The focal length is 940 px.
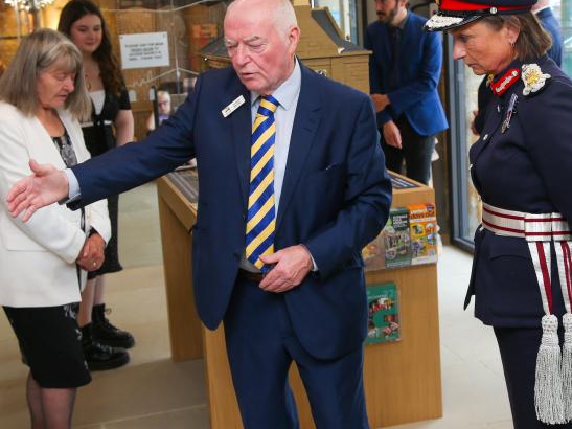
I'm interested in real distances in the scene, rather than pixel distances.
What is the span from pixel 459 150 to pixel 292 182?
4206mm

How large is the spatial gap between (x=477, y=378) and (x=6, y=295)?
219 cm

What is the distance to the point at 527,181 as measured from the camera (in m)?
2.35

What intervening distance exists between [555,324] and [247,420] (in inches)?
37.3

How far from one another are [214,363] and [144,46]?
3.30 metres

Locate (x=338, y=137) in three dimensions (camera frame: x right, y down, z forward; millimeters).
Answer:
(144, -212, 2578)

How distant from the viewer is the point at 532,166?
233 centimetres

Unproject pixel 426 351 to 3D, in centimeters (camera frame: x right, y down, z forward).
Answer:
(57, 55, 382)

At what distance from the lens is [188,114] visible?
2.68 meters

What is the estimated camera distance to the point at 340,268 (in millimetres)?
2684

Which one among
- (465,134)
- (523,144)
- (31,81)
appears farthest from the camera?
(465,134)

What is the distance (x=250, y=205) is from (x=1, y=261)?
110 cm

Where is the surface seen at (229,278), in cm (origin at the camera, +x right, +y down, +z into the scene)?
(-16, 18, 259)

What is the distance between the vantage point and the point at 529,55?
7.86 ft

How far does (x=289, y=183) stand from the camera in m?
2.54

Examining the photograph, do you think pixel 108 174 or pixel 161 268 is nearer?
pixel 108 174

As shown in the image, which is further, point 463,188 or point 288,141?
point 463,188

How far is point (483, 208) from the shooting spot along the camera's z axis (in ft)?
8.43

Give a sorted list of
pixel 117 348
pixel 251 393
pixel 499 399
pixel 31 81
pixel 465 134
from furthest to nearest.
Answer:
pixel 465 134, pixel 117 348, pixel 499 399, pixel 31 81, pixel 251 393

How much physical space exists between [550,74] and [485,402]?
2081 millimetres

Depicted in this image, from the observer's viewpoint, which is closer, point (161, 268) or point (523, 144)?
point (523, 144)

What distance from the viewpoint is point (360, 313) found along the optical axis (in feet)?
9.01

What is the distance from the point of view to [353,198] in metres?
2.66
